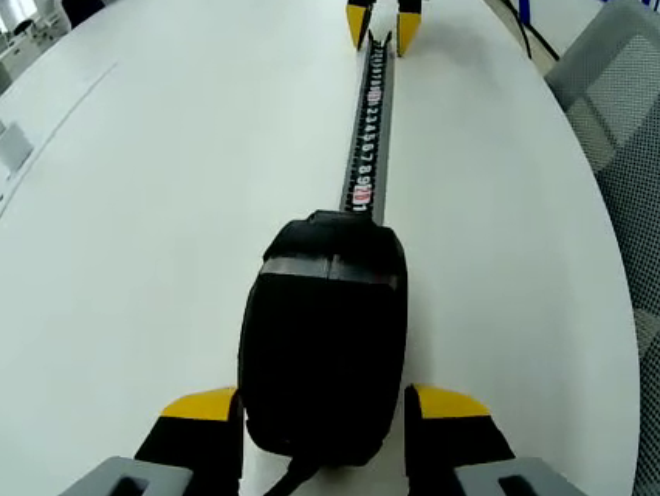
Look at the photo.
From where this photo was taken, how far away is the spot at x=389, y=81?
Answer:
approximately 10.3 inches
Okay, the spot at x=496, y=47 versus the spot at x=130, y=392: which one's closer to the camera?
Answer:
the spot at x=130, y=392
Answer this for the image: the spot at x=552, y=433 closer to the camera than the spot at x=508, y=203? Reply YES or NO.
Answer:
YES
Depth of the spot at x=423, y=318 from the viewer?
Answer:
approximately 6.3 inches
